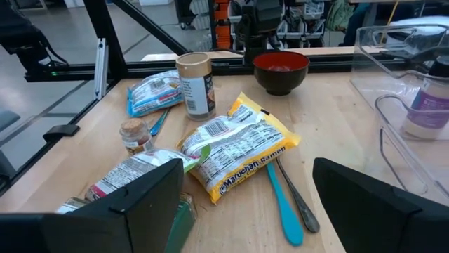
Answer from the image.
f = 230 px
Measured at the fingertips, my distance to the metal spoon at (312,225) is 182 mm.
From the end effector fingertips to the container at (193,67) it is 284 mm.
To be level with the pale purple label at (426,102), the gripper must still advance 210 mm.
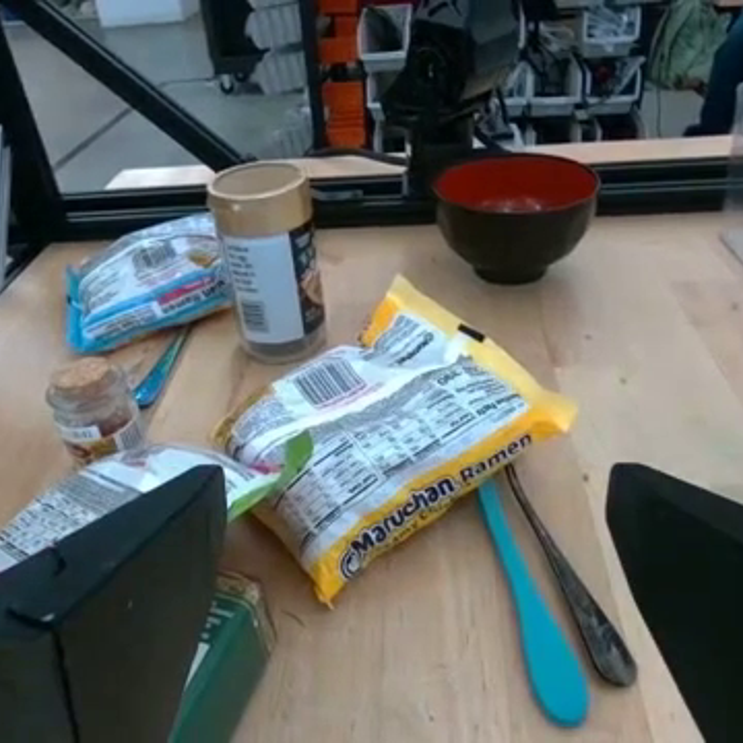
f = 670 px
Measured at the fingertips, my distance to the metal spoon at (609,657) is 184 mm.
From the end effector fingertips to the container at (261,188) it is 302 mm.
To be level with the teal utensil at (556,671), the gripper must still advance 94 mm.
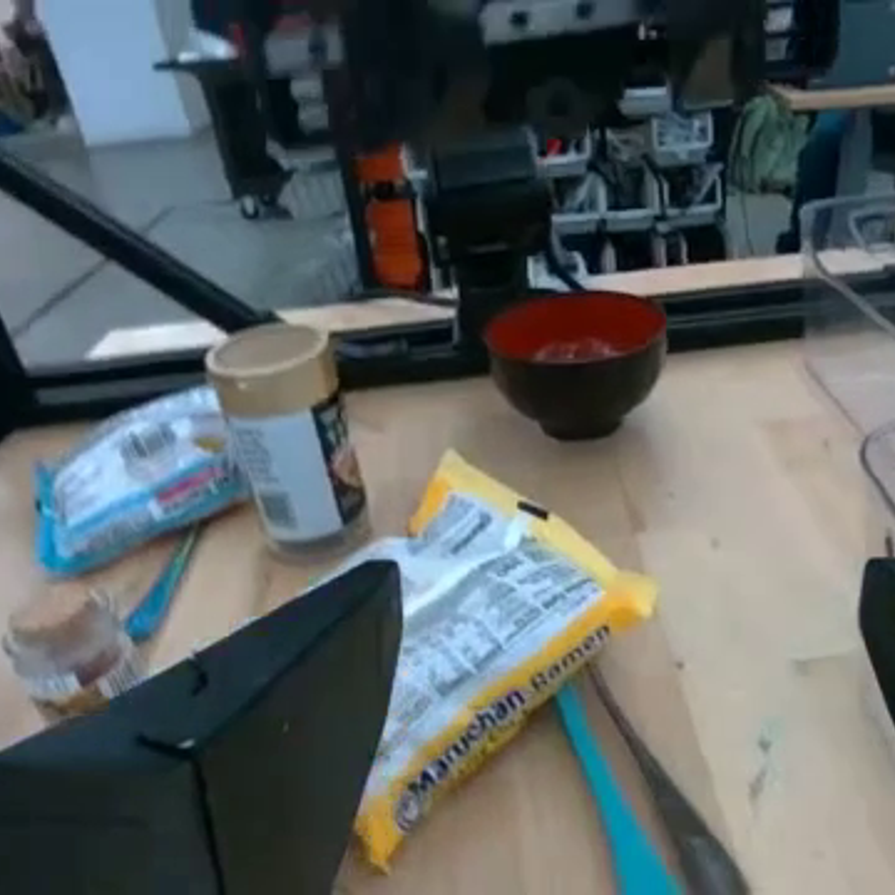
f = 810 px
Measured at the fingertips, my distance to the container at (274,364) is 300 mm.
